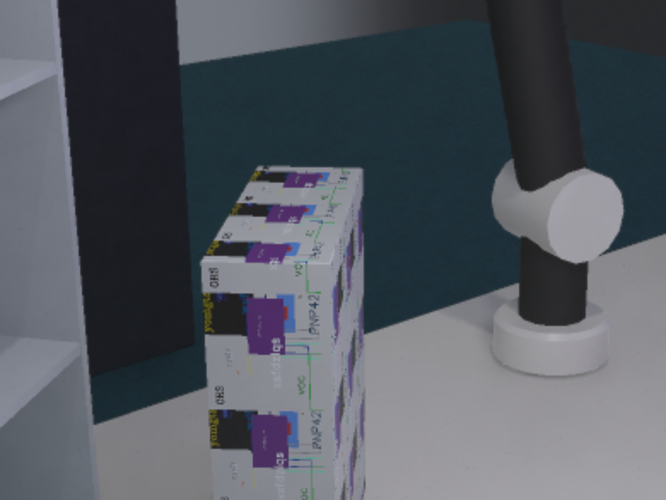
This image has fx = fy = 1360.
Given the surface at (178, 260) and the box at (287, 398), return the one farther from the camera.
surface at (178, 260)

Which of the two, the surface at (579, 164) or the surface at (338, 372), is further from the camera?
surface at (579, 164)

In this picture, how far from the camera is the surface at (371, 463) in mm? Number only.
869

